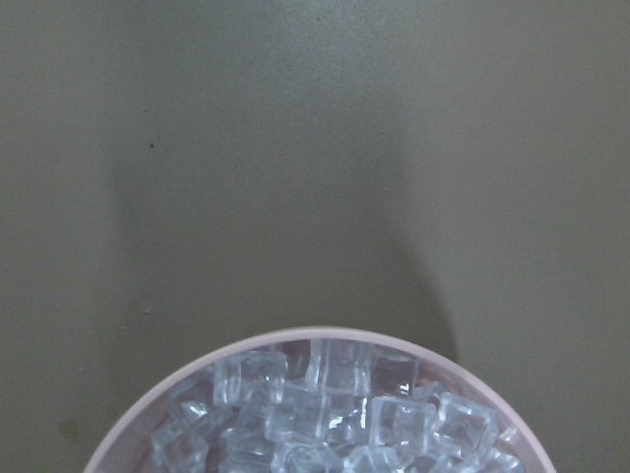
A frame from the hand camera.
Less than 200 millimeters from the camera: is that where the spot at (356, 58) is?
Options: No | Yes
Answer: No
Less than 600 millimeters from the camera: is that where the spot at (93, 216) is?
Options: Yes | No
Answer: Yes
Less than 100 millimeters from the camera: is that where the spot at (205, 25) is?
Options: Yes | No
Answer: No
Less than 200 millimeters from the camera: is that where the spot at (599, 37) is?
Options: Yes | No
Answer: No
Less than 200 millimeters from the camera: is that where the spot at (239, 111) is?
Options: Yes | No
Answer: No
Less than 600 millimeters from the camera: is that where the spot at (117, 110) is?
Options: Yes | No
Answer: Yes
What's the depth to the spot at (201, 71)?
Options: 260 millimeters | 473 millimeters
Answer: 260 millimeters
